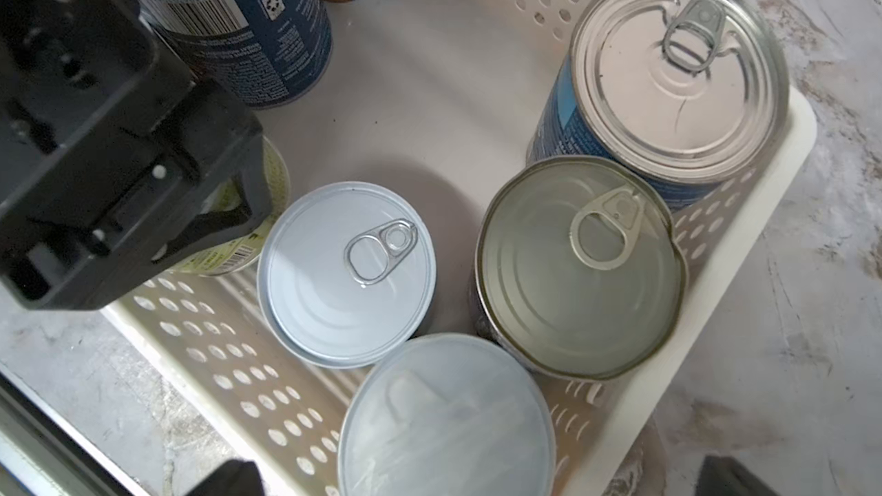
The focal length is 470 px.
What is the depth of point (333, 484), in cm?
17.9
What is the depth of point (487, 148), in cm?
28.1
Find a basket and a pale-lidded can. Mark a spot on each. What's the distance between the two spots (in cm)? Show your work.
Basket: pixel (416, 118), depth ≈ 28.2 cm
Pale-lidded can: pixel (577, 287), depth ≈ 15.9 cm
Gap across the image ≈ 10.7 cm
Depth gap = 28.2 - 15.9 = 12.3 cm
Straight-line distance = √(gap across the image² + depth gap²) = √(10.7² + 12.3²) = 16.3 cm
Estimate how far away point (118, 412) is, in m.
0.235
